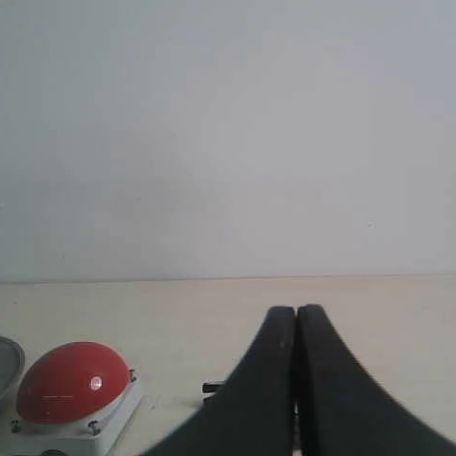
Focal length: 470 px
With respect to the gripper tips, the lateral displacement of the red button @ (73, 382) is 0.18 m left.
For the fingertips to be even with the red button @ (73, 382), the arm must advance 0.22 m.
